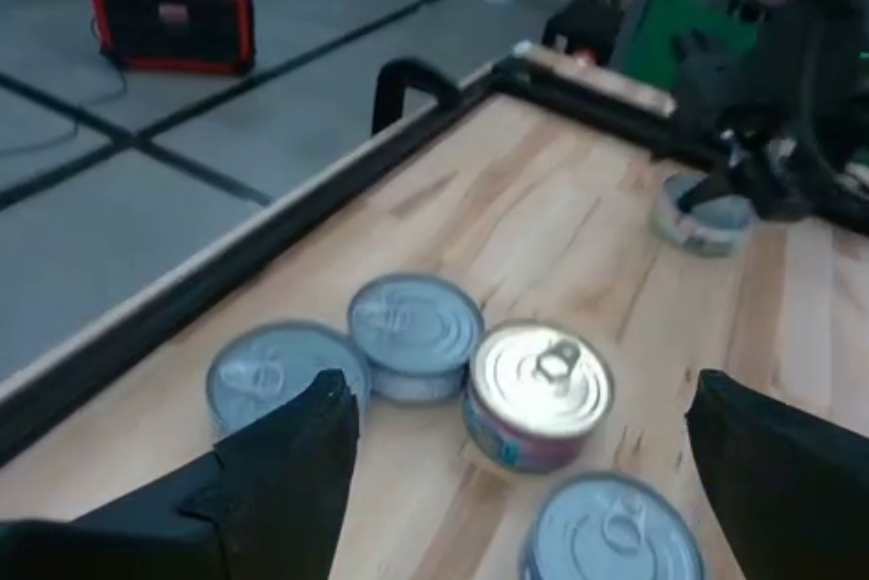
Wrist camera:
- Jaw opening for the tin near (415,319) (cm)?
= 8.2
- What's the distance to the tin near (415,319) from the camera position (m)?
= 0.382
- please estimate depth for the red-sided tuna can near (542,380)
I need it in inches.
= 13.8
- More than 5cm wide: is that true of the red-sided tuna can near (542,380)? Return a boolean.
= True
